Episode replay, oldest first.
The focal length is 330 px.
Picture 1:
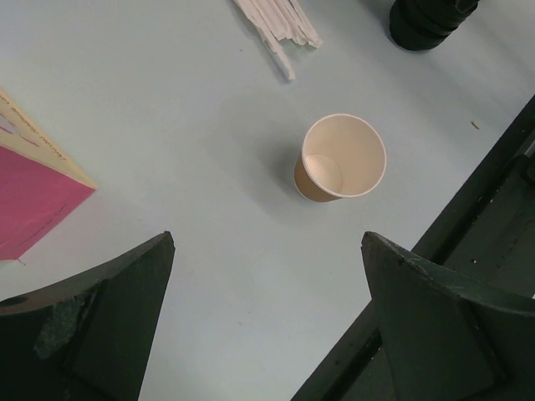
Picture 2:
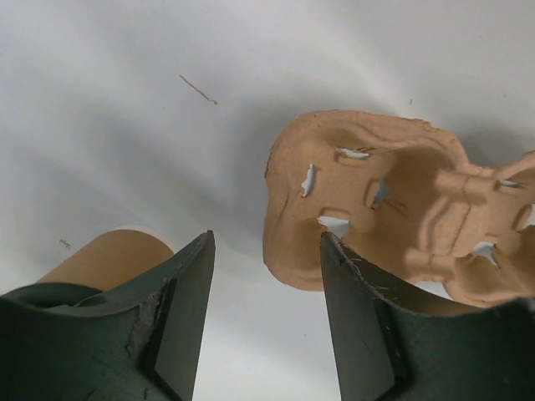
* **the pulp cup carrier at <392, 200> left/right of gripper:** right
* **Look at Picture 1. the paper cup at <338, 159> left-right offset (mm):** 88 right
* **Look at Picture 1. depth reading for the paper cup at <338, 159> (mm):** 408
